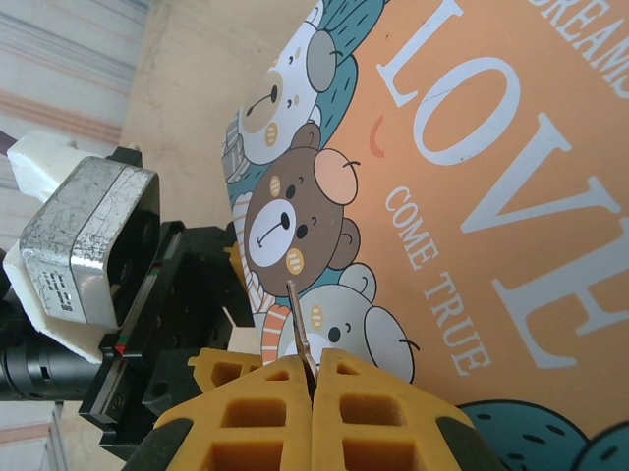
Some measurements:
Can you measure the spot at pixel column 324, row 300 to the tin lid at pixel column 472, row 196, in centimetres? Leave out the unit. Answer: 4.9
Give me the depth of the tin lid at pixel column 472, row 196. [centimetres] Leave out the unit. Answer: 8.2
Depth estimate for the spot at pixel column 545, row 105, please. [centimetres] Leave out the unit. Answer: 7.4
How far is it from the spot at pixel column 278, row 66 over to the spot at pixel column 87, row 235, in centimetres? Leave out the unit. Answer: 8.9
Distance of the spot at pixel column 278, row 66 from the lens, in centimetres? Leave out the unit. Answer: 14.4
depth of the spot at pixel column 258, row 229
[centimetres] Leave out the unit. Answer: 13.9
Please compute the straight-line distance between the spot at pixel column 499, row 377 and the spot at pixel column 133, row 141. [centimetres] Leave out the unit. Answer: 57.4
